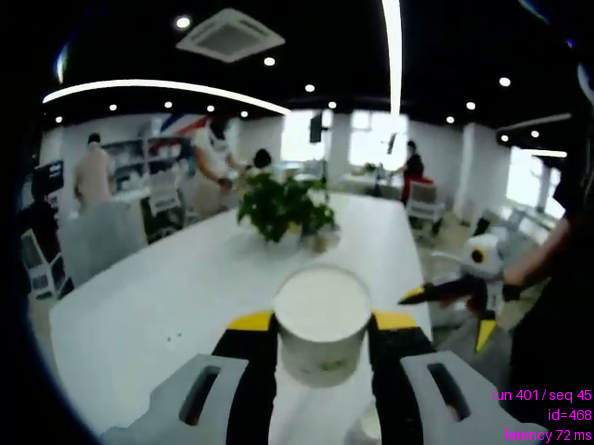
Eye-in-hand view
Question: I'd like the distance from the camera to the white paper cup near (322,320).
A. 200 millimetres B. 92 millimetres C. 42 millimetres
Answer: B

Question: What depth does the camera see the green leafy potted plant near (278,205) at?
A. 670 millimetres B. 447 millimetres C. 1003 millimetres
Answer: A

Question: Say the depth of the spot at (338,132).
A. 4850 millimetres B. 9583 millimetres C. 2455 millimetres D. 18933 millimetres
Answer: A

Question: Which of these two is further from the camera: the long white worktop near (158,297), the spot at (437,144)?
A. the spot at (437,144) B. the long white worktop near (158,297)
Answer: A

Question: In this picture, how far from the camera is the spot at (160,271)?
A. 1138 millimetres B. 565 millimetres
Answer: B

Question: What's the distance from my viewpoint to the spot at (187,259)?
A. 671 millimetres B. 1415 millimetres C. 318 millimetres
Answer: A

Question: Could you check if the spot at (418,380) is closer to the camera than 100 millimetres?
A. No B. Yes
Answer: B

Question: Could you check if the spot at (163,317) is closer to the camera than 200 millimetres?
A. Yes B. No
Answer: B

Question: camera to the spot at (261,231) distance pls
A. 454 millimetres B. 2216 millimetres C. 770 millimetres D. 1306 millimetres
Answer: C

